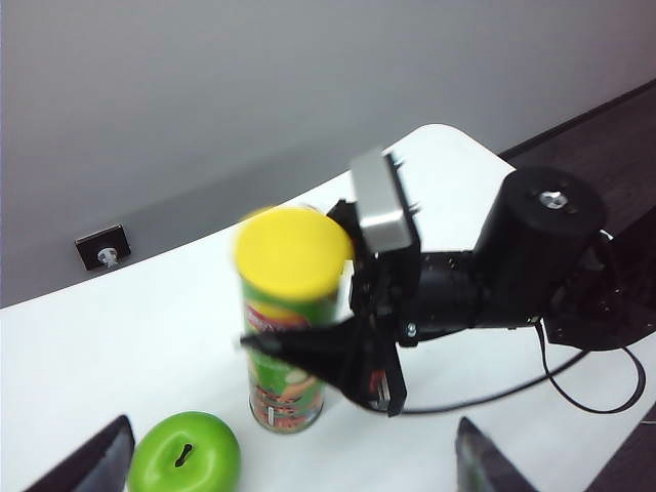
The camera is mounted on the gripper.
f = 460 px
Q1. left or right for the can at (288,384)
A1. left

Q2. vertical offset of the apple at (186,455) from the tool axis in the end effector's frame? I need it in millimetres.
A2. 217 millimetres down

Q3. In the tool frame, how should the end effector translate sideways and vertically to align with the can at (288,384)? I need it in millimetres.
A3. 27 millimetres left; 166 millimetres down

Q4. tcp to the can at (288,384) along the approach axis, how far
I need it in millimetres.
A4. 177 millimetres

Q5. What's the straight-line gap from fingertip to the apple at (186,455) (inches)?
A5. 11.3 inches

